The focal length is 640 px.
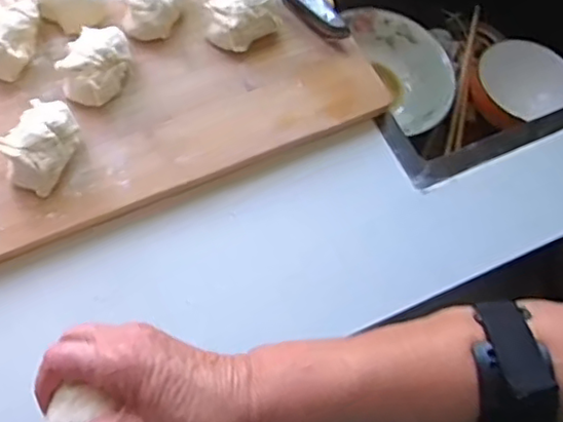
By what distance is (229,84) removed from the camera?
638 mm

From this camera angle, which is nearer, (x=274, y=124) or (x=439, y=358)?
(x=439, y=358)

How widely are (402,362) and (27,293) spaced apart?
1.311 feet

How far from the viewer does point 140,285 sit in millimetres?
669

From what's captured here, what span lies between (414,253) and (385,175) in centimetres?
8.4

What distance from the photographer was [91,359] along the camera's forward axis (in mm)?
349

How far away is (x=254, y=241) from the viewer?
0.699 m

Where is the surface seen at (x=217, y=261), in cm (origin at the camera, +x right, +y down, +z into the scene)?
(-7.1, 5.2, 69.6)

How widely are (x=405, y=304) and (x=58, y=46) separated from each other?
441 mm

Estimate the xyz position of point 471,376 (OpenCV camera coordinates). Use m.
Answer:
(0.094, 0.083, 0.362)

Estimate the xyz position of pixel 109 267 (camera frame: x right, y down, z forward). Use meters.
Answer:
(-0.179, 0.058, 0.655)

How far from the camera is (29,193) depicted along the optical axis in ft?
1.839

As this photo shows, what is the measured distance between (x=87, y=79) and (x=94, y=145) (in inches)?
2.48

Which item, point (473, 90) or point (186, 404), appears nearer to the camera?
point (186, 404)

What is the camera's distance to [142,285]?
26.37 inches

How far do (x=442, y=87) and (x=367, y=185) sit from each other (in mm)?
300

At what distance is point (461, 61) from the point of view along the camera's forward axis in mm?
949

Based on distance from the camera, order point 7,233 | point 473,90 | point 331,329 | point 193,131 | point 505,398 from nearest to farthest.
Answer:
point 505,398 < point 7,233 < point 193,131 < point 331,329 < point 473,90

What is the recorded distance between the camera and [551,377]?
35.0 centimetres

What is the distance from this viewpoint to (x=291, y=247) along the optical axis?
70.2 centimetres

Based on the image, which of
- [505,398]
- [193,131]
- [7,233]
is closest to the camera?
[505,398]

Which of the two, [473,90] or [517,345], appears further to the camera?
[473,90]

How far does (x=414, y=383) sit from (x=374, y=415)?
0.027 m
